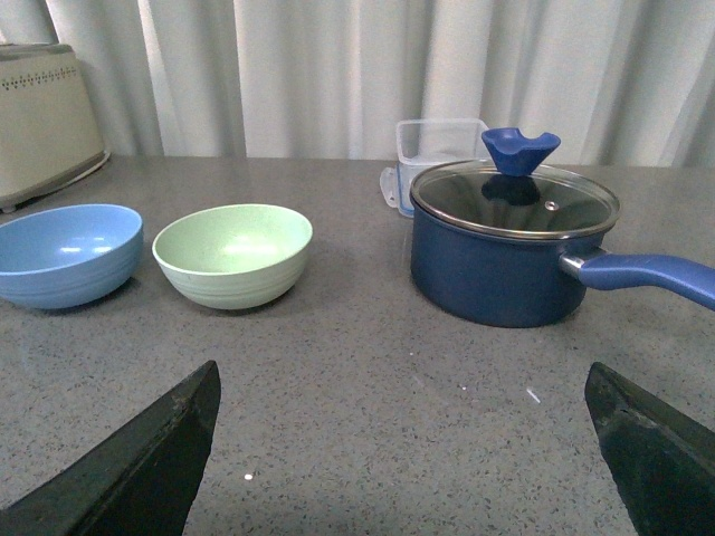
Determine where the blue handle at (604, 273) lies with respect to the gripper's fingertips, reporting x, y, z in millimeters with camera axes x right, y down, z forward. (156, -23, 193)
